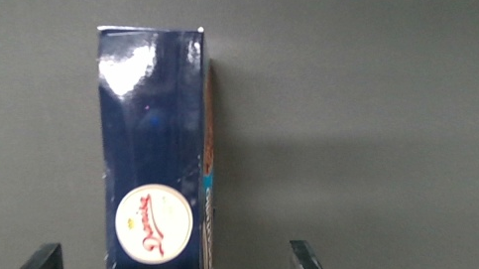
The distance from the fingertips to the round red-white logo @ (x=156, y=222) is 2cm.
